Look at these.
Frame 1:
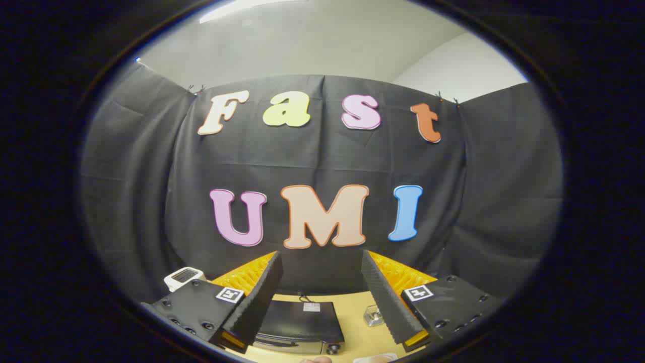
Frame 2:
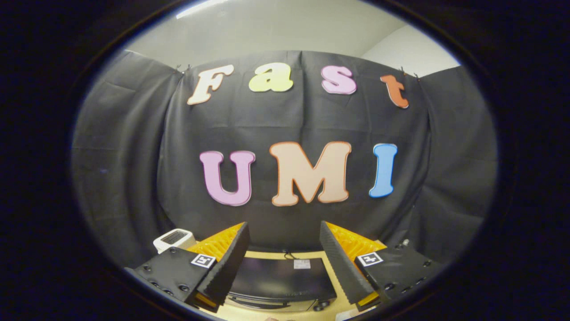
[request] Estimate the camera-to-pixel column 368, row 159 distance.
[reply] It's 641 millimetres away.
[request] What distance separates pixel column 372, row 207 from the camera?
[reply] Estimated at 652 millimetres.
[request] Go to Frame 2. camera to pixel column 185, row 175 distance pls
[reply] Pixel column 185, row 175 sits about 688 millimetres away.
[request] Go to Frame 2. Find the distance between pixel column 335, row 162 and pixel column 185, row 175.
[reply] Just about 805 millimetres.
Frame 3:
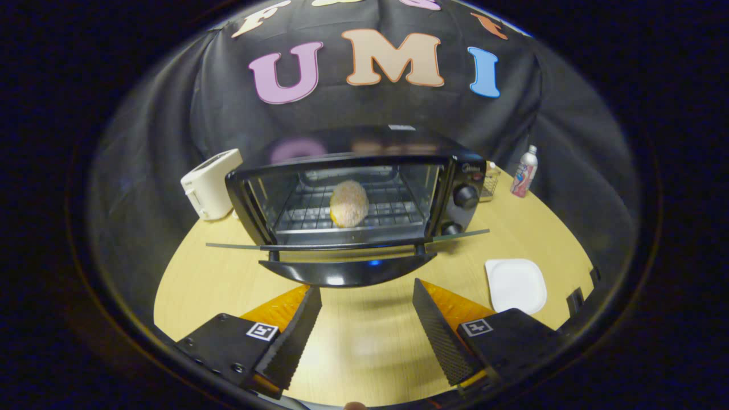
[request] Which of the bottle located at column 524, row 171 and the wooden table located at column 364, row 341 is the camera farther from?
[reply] The bottle, it's more distant.
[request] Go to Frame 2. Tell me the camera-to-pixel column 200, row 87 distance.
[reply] It's about 698 millimetres away.
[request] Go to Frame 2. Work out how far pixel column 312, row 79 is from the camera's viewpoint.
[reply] The camera is 653 millimetres from pixel column 312, row 79.
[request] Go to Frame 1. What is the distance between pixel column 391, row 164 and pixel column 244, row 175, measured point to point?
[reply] roughly 689 millimetres
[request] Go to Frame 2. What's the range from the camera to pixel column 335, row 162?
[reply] It's roughly 635 millimetres from the lens.
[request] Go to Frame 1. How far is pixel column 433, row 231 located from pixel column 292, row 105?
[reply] Approximately 1069 millimetres.
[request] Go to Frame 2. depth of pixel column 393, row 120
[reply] Estimated at 635 millimetres.
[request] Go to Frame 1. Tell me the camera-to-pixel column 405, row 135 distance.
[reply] That's 755 millimetres.
